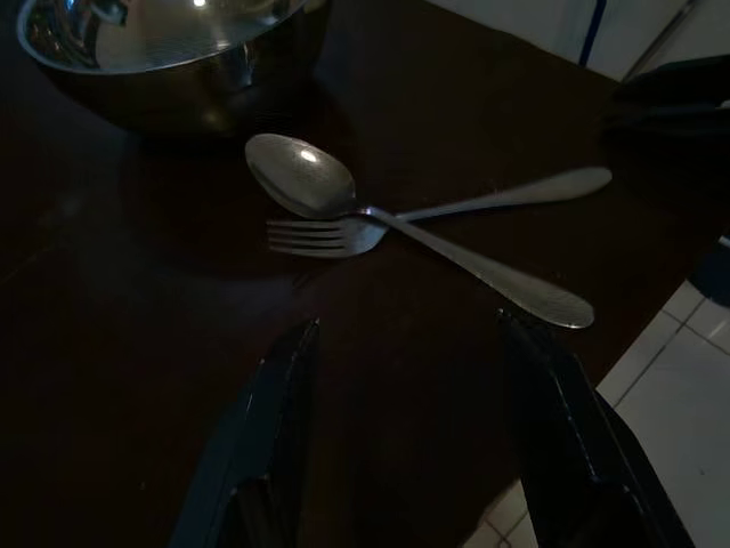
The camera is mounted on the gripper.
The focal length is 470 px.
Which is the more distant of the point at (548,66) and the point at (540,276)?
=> The point at (548,66).
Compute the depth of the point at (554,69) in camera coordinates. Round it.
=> Approximately 29 cm.
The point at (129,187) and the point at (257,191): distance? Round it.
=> Approximately 8 cm.
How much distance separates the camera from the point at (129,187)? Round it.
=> Approximately 27 cm.
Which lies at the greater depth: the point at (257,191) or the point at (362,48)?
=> The point at (362,48).
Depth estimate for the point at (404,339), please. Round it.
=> Approximately 20 cm.
